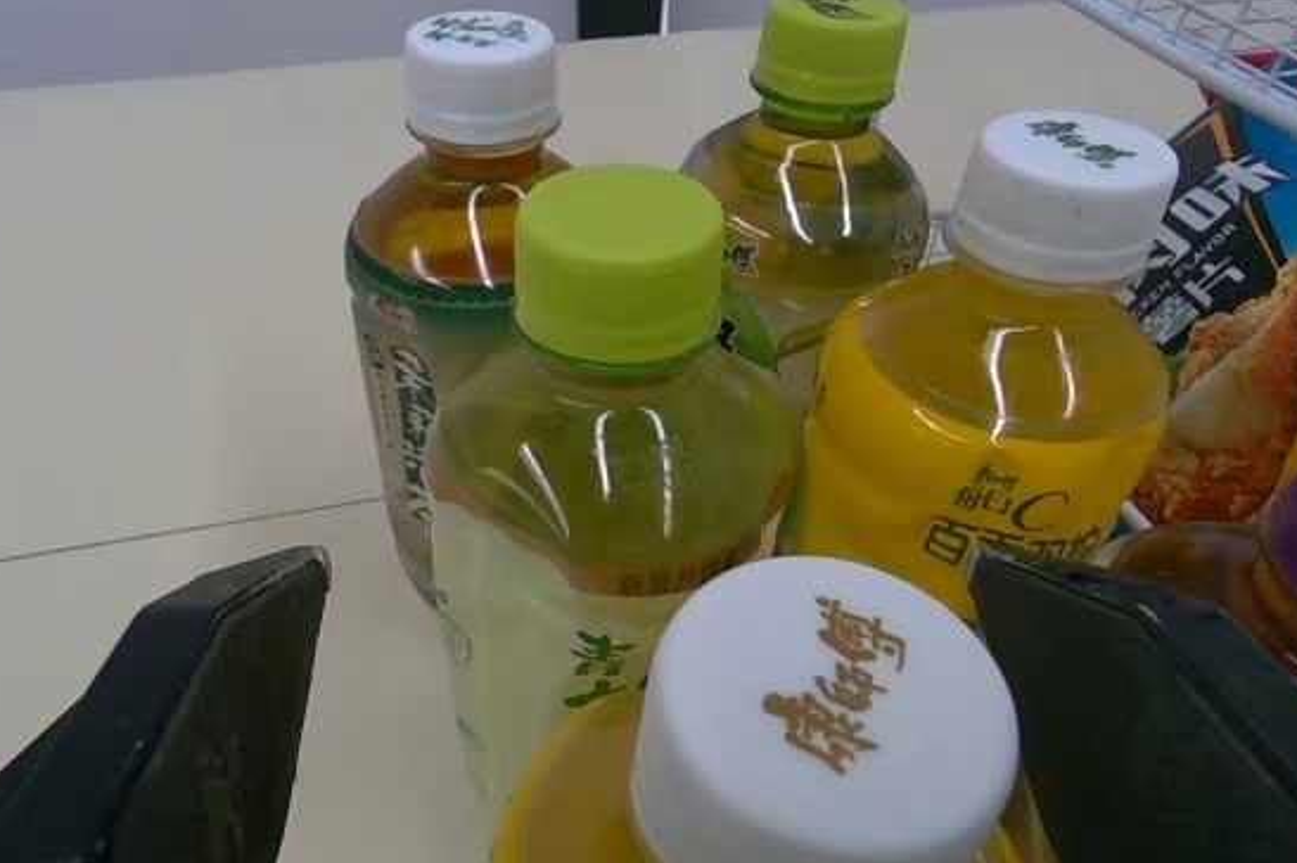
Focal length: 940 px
Input: In pixel coordinates with the origin at the top-left and y increasing downward, which has the smaller y value: the green cap at (620,243) or the bottle at (750,859)?
Output: The green cap
Input: A crop window is centered on the white cap at (840,859). To re-center it on the green cap at (620,243), which way should it slide, right or left?
Output: Left
Input: Turn the image a quarter turn counterclockwise. Which of the green cap at (620,243) or the white cap at (840,859) would then be further right?
Output: The white cap
Input: For a person facing the camera, which one is on their right, the green cap at (620,243) or the white cap at (840,859)?
Output: The green cap
